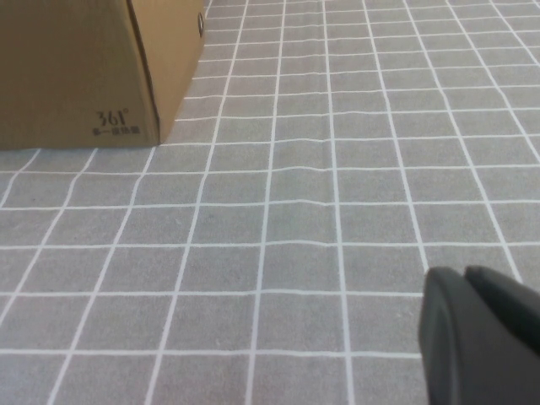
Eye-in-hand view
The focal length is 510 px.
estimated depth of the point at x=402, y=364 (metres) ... 0.247
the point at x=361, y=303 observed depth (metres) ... 0.277
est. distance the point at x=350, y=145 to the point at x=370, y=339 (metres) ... 0.177
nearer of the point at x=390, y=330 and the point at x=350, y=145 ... point at x=390, y=330
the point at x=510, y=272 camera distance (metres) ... 0.286
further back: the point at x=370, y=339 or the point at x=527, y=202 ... point at x=527, y=202
